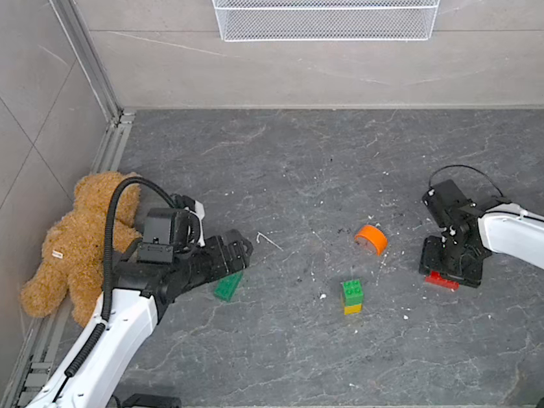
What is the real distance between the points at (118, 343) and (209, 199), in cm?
56.2
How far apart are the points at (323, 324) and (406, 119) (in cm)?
57.1
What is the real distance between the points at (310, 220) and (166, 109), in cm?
51.2
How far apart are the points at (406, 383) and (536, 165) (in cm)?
60.6
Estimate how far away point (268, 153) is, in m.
1.144
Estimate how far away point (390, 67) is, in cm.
118.2
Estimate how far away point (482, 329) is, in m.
0.877
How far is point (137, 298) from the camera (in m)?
0.560
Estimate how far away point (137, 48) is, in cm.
112.6
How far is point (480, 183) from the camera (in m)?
1.091
